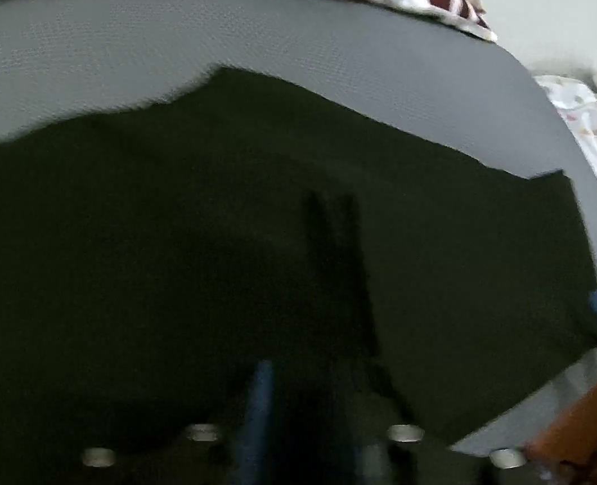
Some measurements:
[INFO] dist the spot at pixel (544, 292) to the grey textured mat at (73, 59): 398 mm
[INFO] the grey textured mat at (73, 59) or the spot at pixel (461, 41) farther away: The spot at pixel (461, 41)
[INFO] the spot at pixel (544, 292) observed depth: 209 mm
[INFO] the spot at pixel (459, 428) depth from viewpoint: 151 mm
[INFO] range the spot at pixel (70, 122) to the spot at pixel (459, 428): 278 mm
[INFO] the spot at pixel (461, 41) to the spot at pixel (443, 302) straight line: 469 mm
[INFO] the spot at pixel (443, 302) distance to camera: 177 mm
